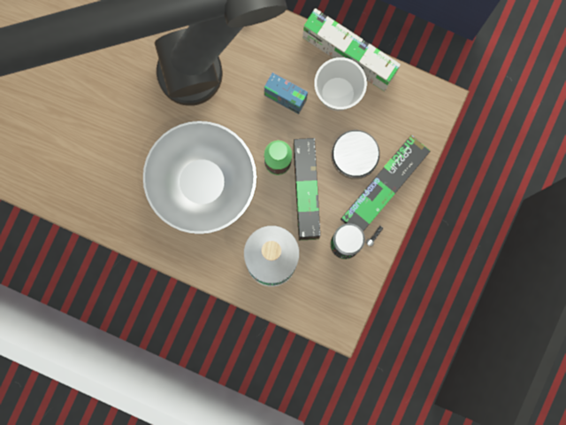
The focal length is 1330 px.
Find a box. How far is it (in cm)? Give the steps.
Pixel: (386, 183)
Opposite edges: (353, 223), (420, 142)
Apparent size = √((420 - 353)² + (223 - 142)²) = 105 px
Physical size ≈ 18.6 cm
Distance = focal length × physical size / apparent size = 1330 × 18.6 / 105 = 235.6 cm
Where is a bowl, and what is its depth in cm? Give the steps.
Pixel: (199, 177)
Opposite edges: (143, 177), (255, 177)
Apparent size = 255 - 143 = 112 px
Physical size ≈ 19.3 cm
Distance = focal length × physical size / apparent size = 1330 × 19.3 / 112 = 229.2 cm
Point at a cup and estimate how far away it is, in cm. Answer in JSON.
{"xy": [340, 83], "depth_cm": 238.4}
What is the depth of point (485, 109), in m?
3.274
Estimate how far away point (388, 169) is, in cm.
233.6
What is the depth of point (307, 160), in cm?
228.8
